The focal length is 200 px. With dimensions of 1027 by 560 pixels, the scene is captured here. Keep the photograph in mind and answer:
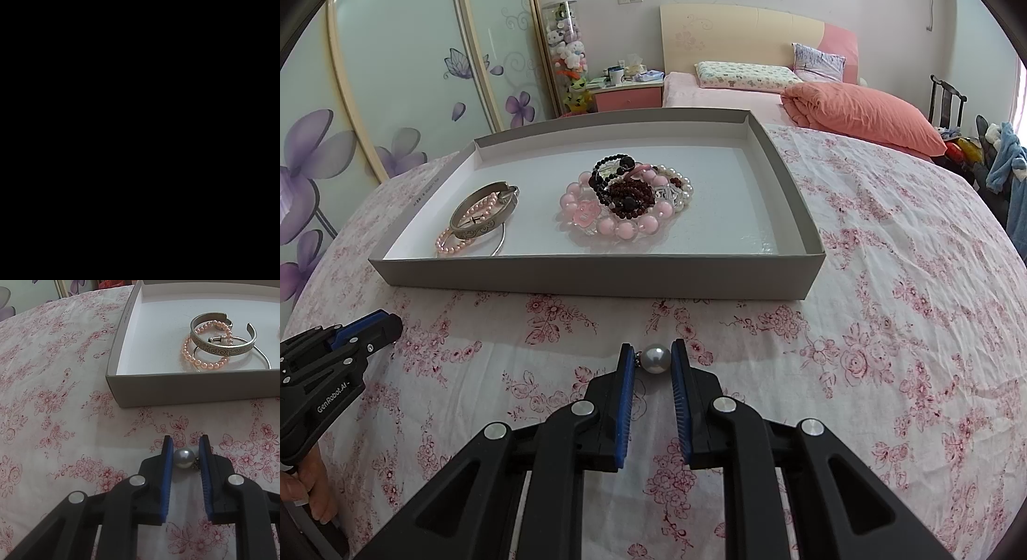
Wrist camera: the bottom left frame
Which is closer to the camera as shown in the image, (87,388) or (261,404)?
(261,404)

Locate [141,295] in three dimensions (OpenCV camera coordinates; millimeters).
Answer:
(-6, -168, 237)

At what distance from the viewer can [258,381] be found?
11.7 cm

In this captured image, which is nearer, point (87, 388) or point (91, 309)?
point (87, 388)

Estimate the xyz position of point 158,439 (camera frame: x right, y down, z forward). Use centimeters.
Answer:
(1.3, 1.3, 13.8)

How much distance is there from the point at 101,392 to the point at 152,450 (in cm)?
7.2

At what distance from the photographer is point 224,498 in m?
0.069

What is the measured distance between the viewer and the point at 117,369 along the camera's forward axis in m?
0.147

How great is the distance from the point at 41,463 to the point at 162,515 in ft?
0.384

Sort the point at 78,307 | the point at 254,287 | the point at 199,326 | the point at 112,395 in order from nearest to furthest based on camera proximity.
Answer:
the point at 112,395 → the point at 199,326 → the point at 254,287 → the point at 78,307

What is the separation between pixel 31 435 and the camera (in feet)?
0.530

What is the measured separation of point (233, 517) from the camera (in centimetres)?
6.3

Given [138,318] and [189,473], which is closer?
[189,473]

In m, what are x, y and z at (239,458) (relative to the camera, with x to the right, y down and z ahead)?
(0.063, 0.027, 0.117)

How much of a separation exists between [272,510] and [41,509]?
0.467ft

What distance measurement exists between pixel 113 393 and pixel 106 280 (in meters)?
2.039

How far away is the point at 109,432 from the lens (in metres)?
0.148

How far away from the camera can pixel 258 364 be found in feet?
0.500

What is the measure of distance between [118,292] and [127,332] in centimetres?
17.5

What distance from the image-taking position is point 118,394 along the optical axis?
0.467 ft

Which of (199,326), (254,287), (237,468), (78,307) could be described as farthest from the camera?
(78,307)

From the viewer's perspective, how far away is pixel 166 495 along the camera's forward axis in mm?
76

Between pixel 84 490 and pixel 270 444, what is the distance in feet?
0.429
